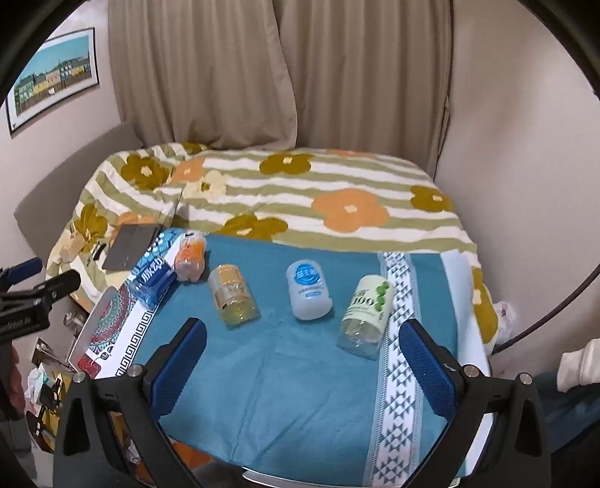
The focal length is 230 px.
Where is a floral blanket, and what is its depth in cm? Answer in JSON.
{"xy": [321, 199], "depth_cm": 90.0}
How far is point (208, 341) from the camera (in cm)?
32.8
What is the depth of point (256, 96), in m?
1.09
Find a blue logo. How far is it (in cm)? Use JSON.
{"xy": [307, 275], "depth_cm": 33.9}
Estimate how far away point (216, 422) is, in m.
0.24
